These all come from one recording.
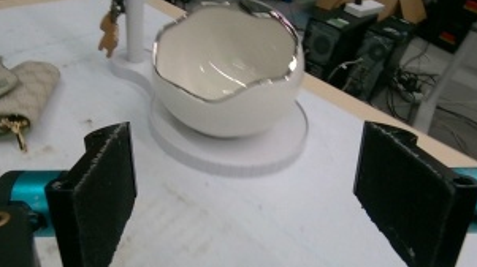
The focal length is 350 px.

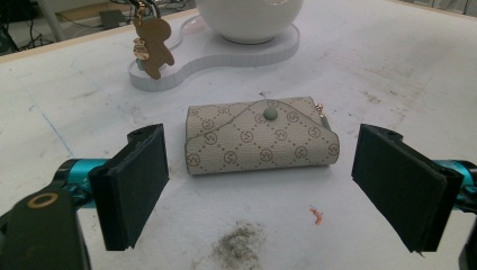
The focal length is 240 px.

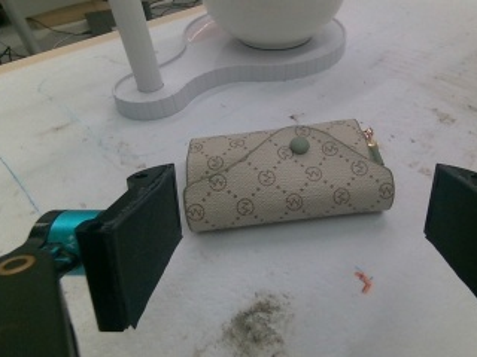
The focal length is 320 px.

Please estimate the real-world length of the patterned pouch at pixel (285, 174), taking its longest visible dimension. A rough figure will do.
about 0.10 m
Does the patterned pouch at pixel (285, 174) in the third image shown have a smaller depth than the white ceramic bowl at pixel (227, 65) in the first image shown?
yep
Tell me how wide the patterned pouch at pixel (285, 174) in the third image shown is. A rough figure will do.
about 0.05 m
